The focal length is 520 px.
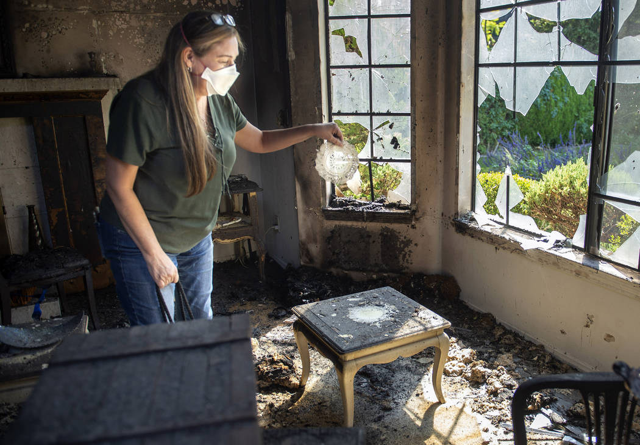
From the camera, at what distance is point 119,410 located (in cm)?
95

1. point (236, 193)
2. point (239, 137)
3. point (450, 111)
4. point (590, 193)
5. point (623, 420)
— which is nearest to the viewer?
point (623, 420)

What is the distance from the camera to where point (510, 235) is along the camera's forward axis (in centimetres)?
321

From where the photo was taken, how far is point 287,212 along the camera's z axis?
4.35 metres

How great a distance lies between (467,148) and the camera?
3.54 m

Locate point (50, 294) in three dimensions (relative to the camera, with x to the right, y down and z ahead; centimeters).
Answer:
(-203, 54, 392)

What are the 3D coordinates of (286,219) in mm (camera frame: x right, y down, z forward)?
(-285, -26, 4395)

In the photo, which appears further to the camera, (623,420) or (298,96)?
(298,96)

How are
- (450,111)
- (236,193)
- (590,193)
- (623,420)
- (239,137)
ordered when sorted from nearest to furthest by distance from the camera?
(623,420)
(239,137)
(590,193)
(450,111)
(236,193)

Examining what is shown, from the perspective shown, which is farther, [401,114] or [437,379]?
[401,114]

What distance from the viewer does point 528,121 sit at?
8.14 metres

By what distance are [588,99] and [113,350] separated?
8982 mm

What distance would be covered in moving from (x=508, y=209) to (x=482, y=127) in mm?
5332

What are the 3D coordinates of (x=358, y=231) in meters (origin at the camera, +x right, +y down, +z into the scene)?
(0.29, 0.06, 3.95)

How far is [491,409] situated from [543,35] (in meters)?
2.04

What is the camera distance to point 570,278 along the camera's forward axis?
2807 mm

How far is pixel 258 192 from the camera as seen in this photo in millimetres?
4801

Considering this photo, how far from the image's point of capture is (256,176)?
478 cm

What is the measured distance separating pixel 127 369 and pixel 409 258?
9.87ft

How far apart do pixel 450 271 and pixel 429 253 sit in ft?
0.66

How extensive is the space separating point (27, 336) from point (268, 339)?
5.24ft

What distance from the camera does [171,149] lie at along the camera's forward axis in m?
1.70

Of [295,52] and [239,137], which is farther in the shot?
[295,52]
